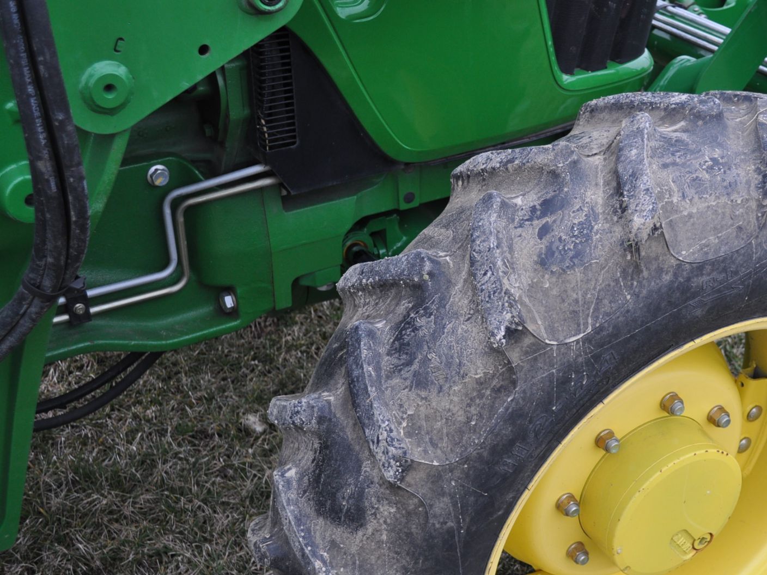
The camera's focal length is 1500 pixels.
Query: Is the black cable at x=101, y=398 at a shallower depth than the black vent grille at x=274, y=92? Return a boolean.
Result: false
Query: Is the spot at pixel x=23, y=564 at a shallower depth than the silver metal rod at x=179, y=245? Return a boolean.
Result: false
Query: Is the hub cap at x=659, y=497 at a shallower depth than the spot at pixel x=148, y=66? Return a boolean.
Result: false
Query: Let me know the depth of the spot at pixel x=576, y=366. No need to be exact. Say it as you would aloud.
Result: one hundred eighty-one centimetres
